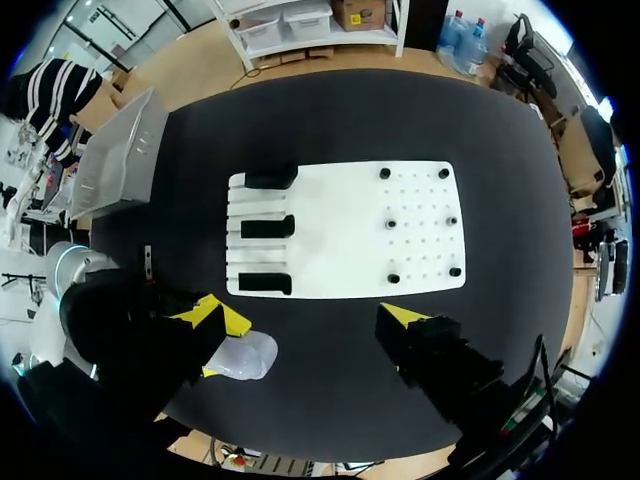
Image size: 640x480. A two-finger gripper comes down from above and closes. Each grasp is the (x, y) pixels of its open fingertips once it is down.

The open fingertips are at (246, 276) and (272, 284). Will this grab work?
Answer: No

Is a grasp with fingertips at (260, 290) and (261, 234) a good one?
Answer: No

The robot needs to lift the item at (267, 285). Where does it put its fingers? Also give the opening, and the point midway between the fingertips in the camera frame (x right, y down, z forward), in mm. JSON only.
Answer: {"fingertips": [[270, 263], [271, 298]], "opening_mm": 41, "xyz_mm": [-41, 54, 233]}

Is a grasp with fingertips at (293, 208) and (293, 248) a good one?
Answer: Yes

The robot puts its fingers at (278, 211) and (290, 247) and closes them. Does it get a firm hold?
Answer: Yes

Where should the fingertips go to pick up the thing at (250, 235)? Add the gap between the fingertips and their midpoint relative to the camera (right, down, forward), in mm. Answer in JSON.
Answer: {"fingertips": [[272, 212], [272, 248]], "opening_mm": 42, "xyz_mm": [-40, -3, 238]}

